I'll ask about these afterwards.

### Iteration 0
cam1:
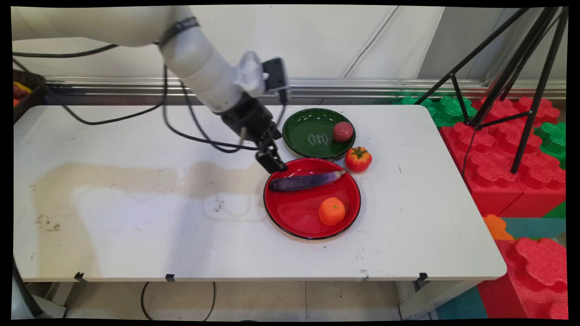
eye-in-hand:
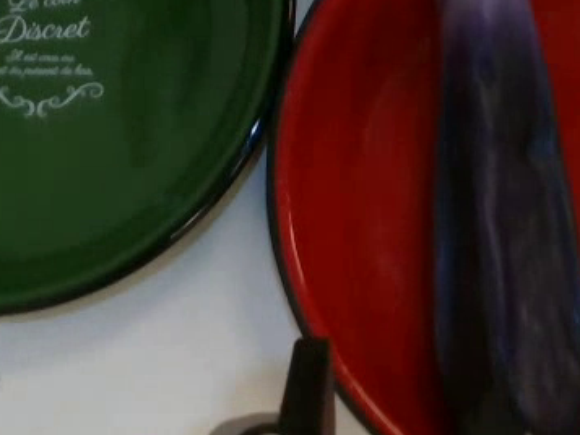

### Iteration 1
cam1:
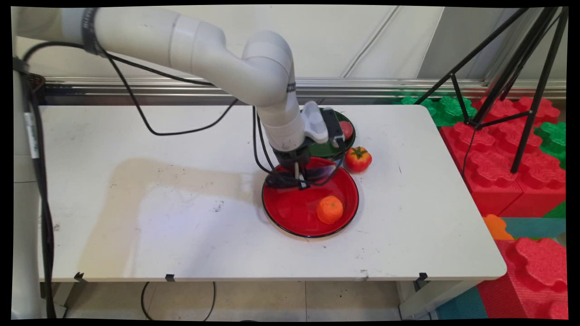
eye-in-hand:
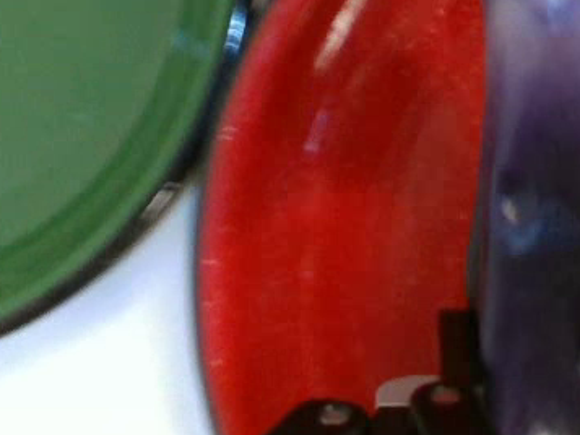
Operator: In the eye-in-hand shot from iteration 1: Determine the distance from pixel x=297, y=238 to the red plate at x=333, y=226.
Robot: 1.0 centimeters
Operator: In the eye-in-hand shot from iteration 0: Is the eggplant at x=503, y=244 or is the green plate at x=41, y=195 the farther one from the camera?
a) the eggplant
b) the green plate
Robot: b)
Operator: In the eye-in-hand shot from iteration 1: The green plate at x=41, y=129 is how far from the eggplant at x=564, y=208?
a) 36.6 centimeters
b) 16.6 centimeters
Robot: b)
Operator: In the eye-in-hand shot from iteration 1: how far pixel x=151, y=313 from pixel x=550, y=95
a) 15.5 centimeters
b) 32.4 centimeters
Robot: a)
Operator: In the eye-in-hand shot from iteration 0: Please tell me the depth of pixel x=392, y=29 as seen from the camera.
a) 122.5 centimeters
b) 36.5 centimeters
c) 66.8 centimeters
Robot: b)
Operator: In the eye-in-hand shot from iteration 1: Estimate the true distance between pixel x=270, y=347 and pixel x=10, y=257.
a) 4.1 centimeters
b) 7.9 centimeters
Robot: b)
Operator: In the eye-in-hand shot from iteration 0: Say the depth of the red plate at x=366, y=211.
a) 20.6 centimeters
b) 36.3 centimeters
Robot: b)
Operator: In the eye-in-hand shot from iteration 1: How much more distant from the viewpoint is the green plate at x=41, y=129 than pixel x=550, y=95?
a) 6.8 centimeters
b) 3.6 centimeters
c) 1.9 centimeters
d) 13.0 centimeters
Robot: d)
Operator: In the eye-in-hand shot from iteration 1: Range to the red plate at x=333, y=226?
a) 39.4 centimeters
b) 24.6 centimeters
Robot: b)
